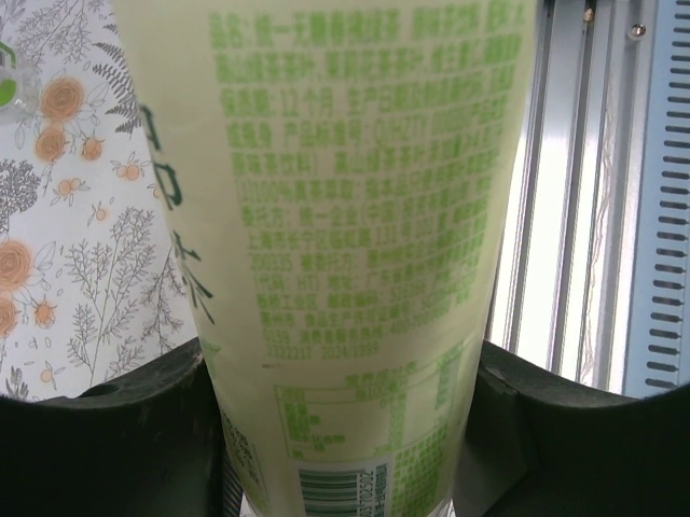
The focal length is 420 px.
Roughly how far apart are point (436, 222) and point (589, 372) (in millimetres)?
283

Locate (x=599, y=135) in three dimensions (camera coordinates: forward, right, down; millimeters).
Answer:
(302, 187, -90)

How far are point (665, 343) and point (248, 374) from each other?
12.34 inches

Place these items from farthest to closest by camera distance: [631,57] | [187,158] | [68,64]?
[68,64], [631,57], [187,158]

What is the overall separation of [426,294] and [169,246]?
0.30 m

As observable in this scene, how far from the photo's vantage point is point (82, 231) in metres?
0.34

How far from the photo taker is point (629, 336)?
281 millimetres

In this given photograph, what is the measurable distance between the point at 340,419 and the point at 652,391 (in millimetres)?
295

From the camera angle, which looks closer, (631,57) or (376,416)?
(376,416)

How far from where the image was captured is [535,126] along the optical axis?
1.013 feet

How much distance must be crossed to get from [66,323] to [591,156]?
417 mm

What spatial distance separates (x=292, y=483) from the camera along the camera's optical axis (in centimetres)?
7.9

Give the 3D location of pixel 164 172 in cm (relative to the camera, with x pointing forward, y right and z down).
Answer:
(5.6, -2.4, -1.2)

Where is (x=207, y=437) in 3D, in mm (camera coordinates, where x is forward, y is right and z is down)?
(87, -28, 37)

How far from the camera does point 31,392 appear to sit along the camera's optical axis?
0.33m

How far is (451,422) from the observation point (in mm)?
83

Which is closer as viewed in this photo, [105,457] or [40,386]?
[105,457]

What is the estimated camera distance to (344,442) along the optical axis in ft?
0.24

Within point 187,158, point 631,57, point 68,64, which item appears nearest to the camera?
point 187,158

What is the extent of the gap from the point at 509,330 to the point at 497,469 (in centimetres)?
22.8

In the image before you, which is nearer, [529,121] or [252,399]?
[252,399]

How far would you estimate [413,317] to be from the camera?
0.207 ft

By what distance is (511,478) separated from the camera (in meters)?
0.07
